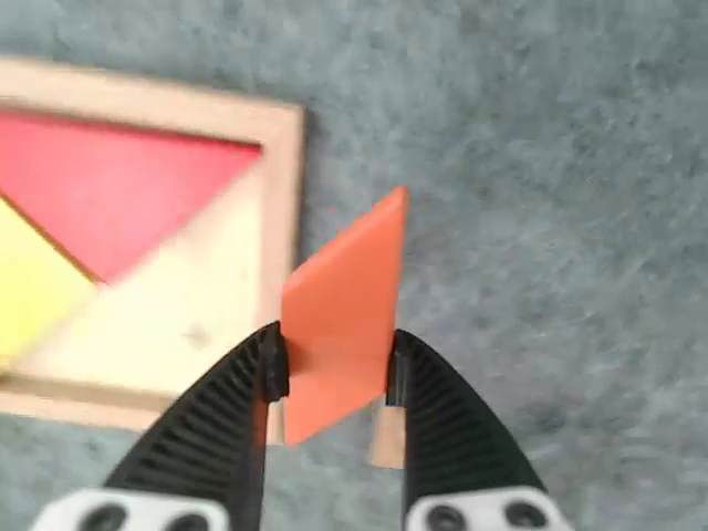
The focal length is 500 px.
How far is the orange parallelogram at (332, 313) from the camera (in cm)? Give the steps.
Real span ~ 2.6 cm
Endpoints: (281, 308), (394, 321)
Span in pixels = sqrt((394 - 281)**2 + (321 - 308)**2) = 114 px
Distance = focal length * real span / span in pixels = 500 * 2.6 / 114 = 11.4 cm
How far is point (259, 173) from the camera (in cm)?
15.9
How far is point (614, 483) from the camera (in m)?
0.212
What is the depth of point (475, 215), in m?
0.164
